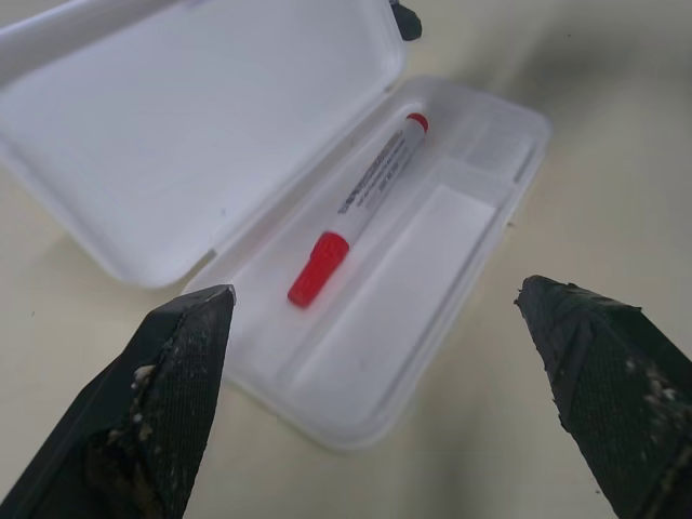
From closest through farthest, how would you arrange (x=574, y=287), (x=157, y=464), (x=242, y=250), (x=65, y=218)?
(x=157, y=464) < (x=574, y=287) < (x=65, y=218) < (x=242, y=250)

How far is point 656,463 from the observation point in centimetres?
6.4

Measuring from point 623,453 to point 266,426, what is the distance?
11.5 centimetres

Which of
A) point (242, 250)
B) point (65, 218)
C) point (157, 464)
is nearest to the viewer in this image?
point (157, 464)

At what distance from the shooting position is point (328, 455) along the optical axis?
5.70 inches

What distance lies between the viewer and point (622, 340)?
67mm

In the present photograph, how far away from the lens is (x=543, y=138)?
23.9 cm

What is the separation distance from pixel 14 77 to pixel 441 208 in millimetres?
177

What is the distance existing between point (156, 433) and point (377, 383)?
111mm

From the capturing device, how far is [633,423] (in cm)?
6.6

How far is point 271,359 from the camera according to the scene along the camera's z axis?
0.562 ft

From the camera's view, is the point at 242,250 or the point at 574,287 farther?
the point at 242,250

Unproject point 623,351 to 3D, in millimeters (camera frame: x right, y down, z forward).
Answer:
(43, 14, 66)

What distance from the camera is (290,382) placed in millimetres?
165

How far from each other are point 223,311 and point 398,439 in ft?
0.283

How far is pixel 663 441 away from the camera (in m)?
0.063

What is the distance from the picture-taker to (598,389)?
7.2 cm

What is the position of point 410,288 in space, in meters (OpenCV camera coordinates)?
(0.028, 0.012, 0.192)

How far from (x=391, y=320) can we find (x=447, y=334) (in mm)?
23

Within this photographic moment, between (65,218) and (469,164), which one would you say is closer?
(65,218)

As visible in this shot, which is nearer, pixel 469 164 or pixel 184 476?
pixel 184 476

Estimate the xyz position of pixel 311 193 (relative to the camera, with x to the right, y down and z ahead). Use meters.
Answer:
(-0.018, -0.035, 0.218)

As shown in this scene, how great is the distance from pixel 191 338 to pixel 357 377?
10.1 cm
